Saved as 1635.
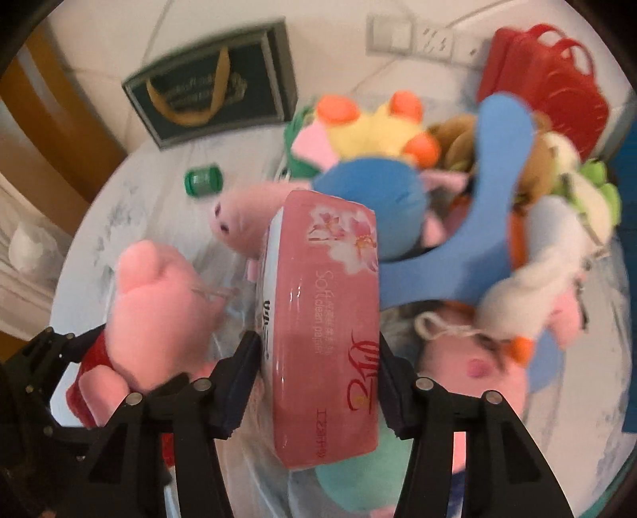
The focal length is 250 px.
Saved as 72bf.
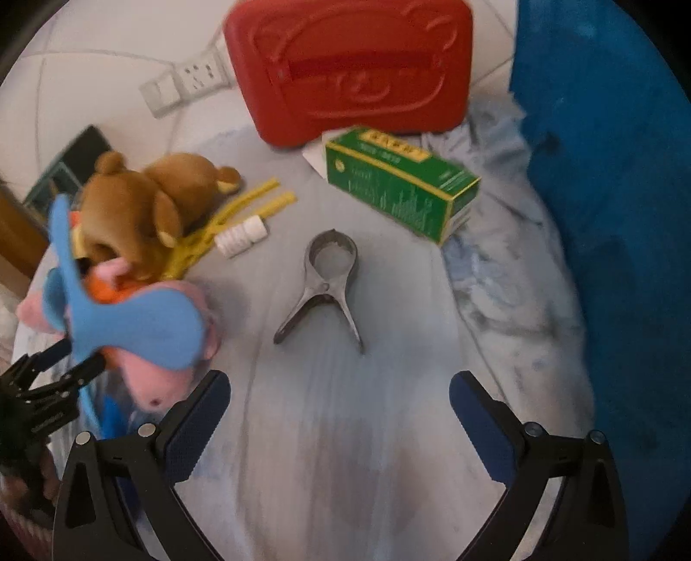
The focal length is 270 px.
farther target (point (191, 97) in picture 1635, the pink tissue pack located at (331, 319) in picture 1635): Point (191, 97) in picture 1635
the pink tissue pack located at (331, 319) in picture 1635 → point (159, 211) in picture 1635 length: 333 mm
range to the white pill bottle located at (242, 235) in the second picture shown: 246 mm
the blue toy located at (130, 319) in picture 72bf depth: 144 mm
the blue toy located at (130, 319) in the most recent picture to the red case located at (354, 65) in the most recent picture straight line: 319 mm
